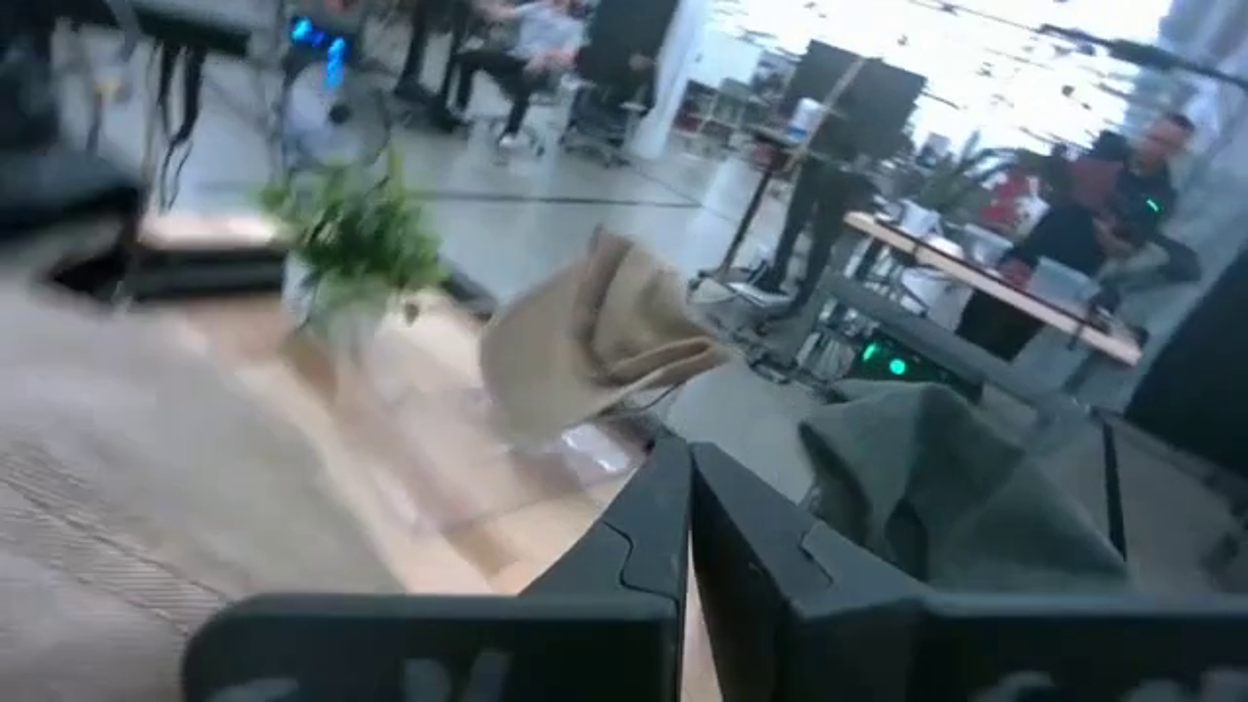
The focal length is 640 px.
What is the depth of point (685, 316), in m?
0.511
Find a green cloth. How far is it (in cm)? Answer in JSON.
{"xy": [933, 490], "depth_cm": 40.5}
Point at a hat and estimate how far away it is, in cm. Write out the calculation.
Pixel: (595, 340)
Endpoints: (486, 386), (681, 284)
Apparent size = sqrt((681 - 486)^2 + (386 - 284)^2) = 220 px
Physical size: about 19.2 cm
Depth = focal length * physical size / apparent size = 640 * 19.2 / 220 = 55.9 cm
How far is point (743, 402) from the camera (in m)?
2.814
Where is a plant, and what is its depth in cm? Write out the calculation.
Pixel: (357, 234)
Endpoints: (293, 255), (422, 212)
Apparent size = sqrt((422 - 293)^2 + (255 - 212)^2) = 136 px
Physical size: about 11.1 cm
Depth = focal length * physical size / apparent size = 640 * 11.1 / 136 = 52.2 cm
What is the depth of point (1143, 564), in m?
2.650
